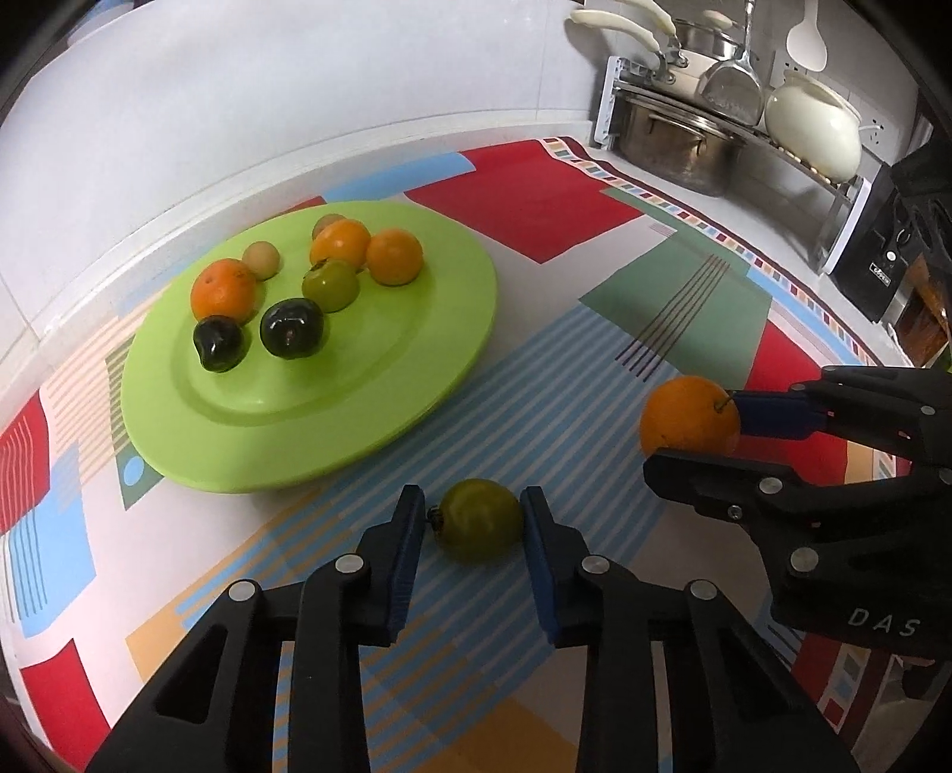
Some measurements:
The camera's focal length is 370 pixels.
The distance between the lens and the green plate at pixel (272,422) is fourteen centimetres.
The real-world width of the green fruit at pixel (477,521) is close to three centimetres.
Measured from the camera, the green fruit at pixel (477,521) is ten centimetres away.
